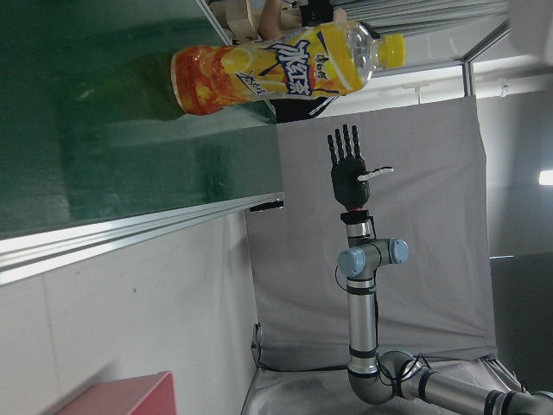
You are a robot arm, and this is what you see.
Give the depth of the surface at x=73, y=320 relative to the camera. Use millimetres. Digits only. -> 505
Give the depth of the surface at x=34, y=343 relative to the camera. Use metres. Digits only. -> 0.438
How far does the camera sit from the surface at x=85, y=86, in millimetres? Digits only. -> 226
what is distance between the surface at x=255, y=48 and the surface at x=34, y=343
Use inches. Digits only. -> 15.4
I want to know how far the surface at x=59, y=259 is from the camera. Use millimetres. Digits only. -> 192
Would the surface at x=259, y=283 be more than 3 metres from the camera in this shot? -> Nope.
